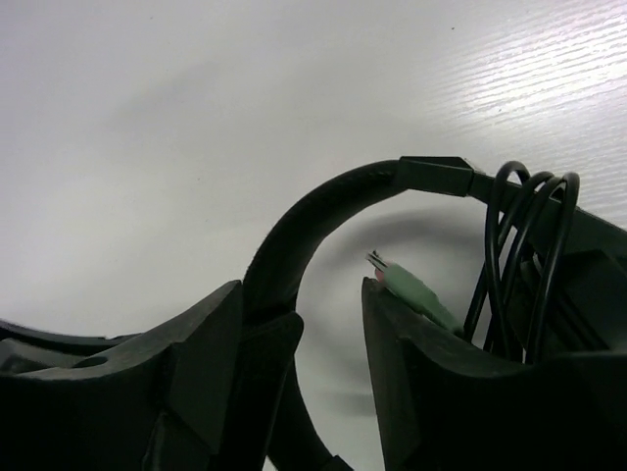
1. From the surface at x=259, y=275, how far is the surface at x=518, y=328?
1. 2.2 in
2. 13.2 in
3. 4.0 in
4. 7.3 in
3. 4.0 in
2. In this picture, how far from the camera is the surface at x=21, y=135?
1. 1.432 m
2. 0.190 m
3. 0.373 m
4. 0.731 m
3. 0.373 m
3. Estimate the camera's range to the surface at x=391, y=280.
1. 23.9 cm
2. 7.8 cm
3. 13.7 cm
3. 13.7 cm
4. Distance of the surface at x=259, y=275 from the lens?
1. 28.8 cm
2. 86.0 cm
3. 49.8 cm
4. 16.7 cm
4. 16.7 cm
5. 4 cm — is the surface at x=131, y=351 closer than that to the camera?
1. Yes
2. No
2. No
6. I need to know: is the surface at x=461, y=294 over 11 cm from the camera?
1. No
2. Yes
2. Yes
